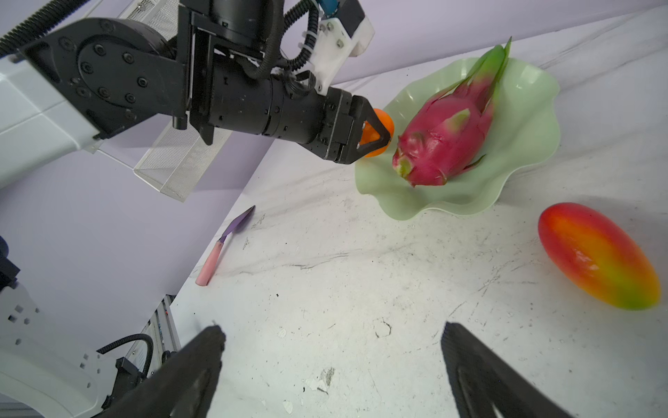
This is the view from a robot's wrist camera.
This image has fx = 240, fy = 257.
- Would the NumPy slice img[:, :img.shape[1] // 2] include the part of the fruit bowl seen at column 523, row 137?
- no
- Should an alarm that triggers when the orange seen at column 370, row 135 is left of the gripper in the camera view stay silent?
- yes
- To grab the fruit bowl seen at column 523, row 137, should the gripper move toward the left or right side of the image?
- right
